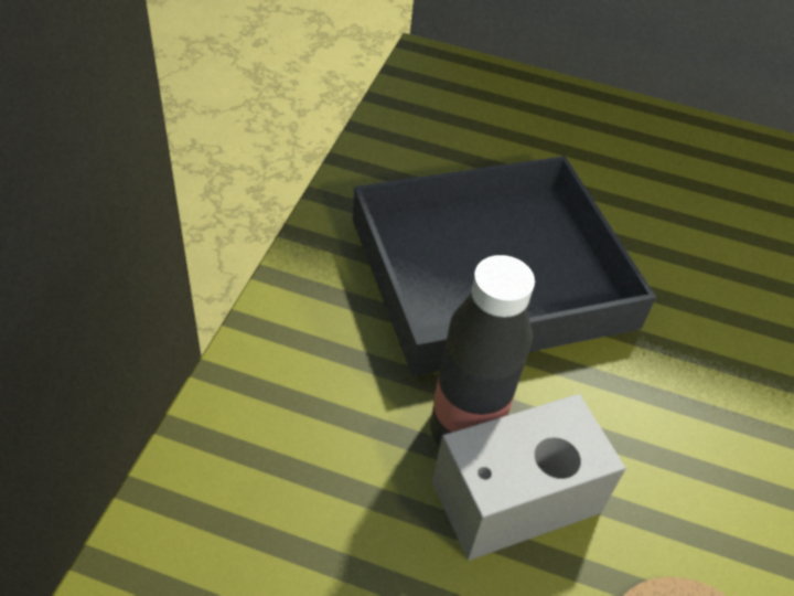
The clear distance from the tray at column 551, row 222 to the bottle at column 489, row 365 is 2cm.
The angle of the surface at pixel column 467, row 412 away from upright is 0°.
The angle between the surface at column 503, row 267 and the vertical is 90°.
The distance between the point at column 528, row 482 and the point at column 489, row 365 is 7cm.
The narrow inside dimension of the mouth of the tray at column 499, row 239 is 14cm.
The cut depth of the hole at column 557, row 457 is 3cm.
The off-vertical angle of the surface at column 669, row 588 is 90°.
